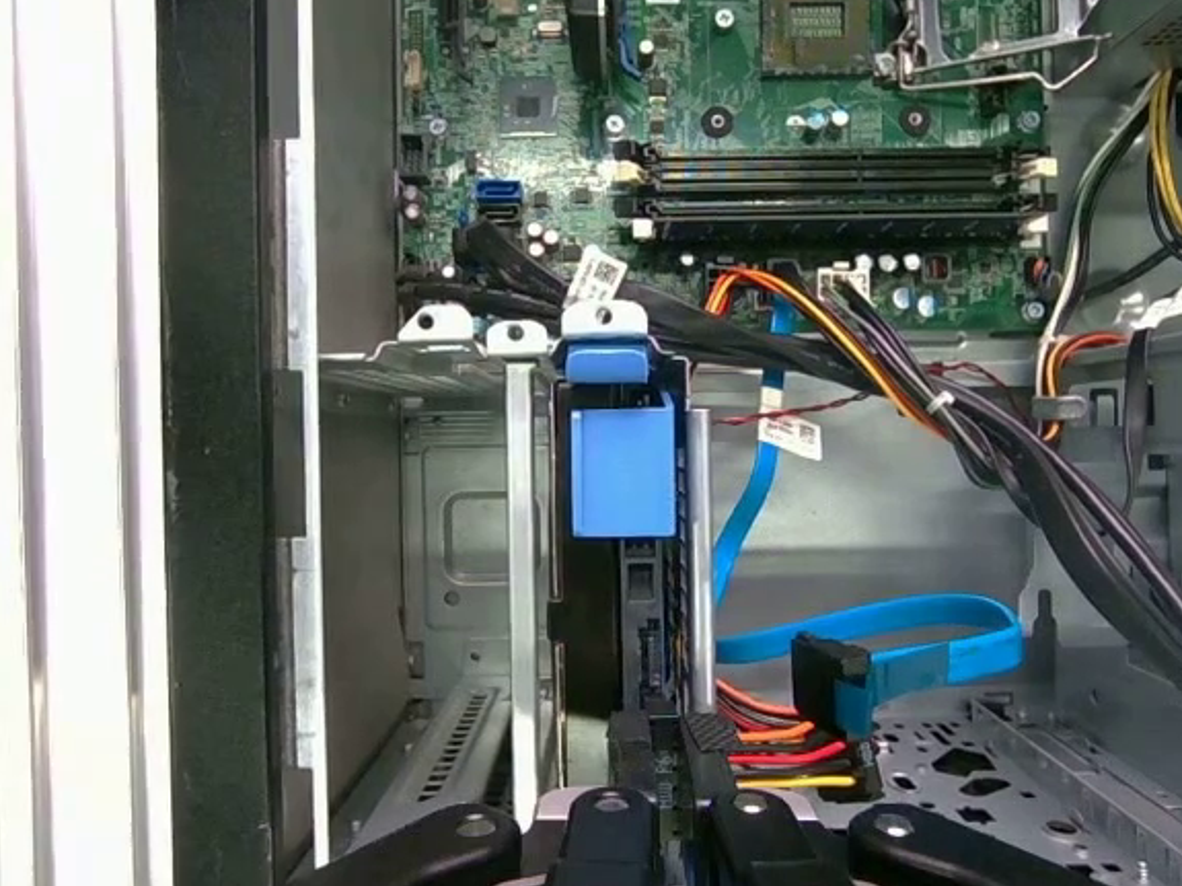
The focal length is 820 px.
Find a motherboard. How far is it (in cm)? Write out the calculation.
Location: (671, 101)
Endpoints: (399, 132), (1045, 132)
Size in the image = 1045 - 399 = 646 px
Real size ≈ 24.5 cm
Distance = focal length * real size / size in the image = 820 * 24.5 / 646 = 31.1 cm
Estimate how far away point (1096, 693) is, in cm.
28.9
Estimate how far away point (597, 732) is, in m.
0.17
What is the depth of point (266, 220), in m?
0.15
